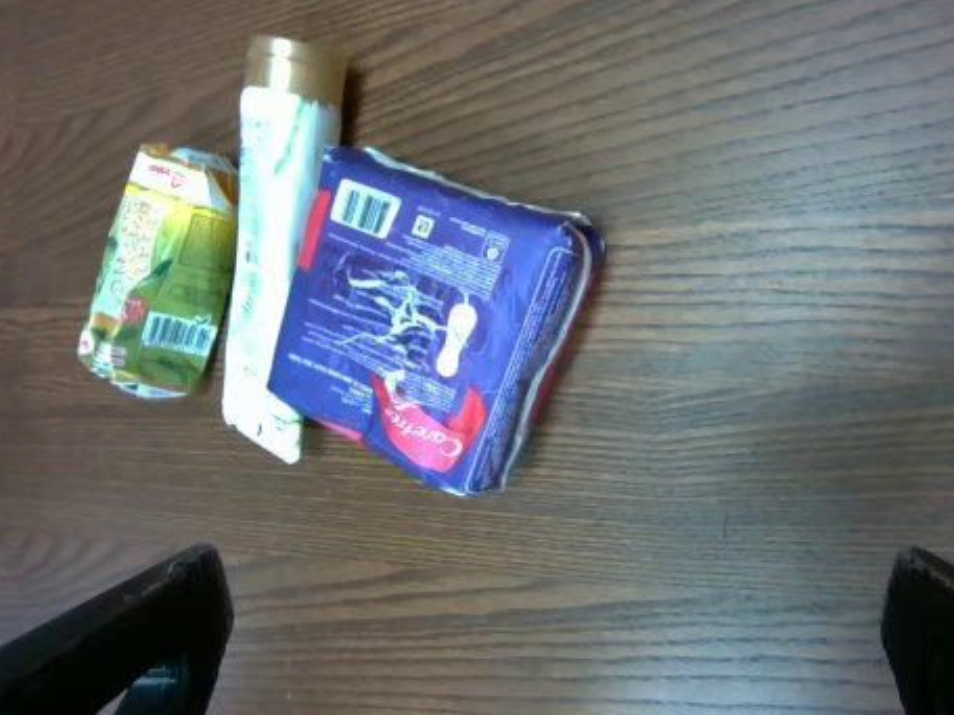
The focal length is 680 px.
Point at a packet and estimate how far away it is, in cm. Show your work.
Position in the image: (166, 274)
Edge pixels: (105, 255), (226, 290)
Apparent span = √((226 - 105)² + (290 - 255)²) = 126 px
Physical span ≈ 6.6 cm
Depth = focal length · physical span / apparent span = 680 · 6.6 / 126 = 35.6 cm
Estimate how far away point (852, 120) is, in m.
0.275
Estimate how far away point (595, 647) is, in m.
0.322
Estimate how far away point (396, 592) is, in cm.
36.3
